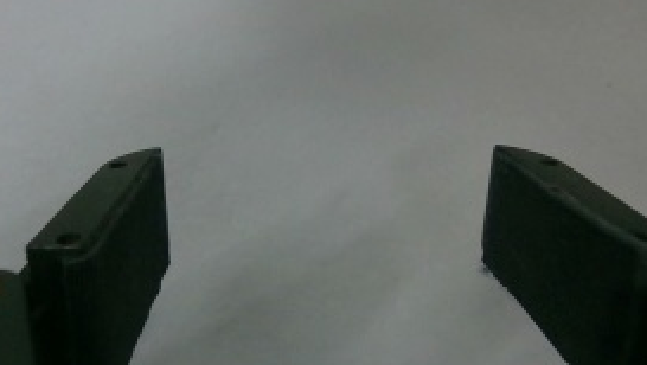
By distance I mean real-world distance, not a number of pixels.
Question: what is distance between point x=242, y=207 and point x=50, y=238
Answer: about 7.0 cm

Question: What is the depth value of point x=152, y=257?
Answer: about 8.6 cm

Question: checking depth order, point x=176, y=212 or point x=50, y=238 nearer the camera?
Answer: point x=50, y=238

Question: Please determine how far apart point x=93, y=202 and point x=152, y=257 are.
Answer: about 1.7 cm

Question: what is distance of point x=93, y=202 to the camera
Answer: about 7.3 cm

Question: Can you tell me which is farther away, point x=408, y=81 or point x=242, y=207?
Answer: point x=408, y=81

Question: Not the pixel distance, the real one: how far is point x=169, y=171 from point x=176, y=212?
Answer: about 1.2 cm

